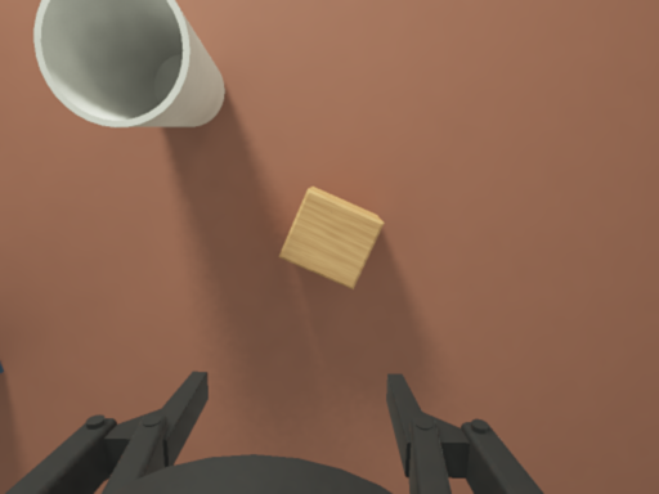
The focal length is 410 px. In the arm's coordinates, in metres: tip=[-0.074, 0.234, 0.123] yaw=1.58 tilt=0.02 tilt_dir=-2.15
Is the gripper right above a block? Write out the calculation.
Block: pixel (331, 237)
Going straight down, the gripper lands at: (318, 275)
Error right in the image: about 0.010 m
Error up in the image: about 0.037 m
Image right, in the arm's axes = (cos(yaw), sin(yaw)) = (cos(1.58), sin(1.58)) = (-0.009, 1.000)
Image up, in the arm's axes = (-sin(yaw), cos(yaw)) = (-1.000, -0.009)
Move = error right * image right + error up * image up = 0.010 * (-0.009, 1.000) + 0.037 * (-1.000, -0.009) = (-0.037, 0.010) m
Target = tip + move = (-0.074, 0.234) + (-0.037, 0.010) = (-0.111, 0.244) m
Distance to move = sqrt((-0.037)^2 + 0.010^2) = 0.038 m
Lined up (within 0.02 m)? 0.038 >= 0.02, so no
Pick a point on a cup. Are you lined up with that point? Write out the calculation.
Cup: pixel (126, 63)
Going straight down, the gripper lands at: (318, 275)
Error right in the image: about -0.114 m
Error up in the image: about 0.137 m
Image right, in the arm's axes = (cos(yaw), sin(yaw)) = (cos(1.58), sin(1.58)) = (-0.009, 1.000)
Image up, in the arm's axes = (-sin(yaw), cos(yaw)) = (-1.000, -0.009)
Move = error right * image right + error up * image up = -0.114 * (-0.009, 1.000) + 0.137 * (-1.000, -0.009) = (-0.136, -0.115) m
Target = tip + move = (-0.074, 0.234) + (-0.136, -0.115) = (-0.210, 0.119) m
Distance to move = sqrt((-0.136)^2 + (-0.115)^2) = 0.178 m
Lined up (within 0.02 m)? 0.178 >= 0.02, so no
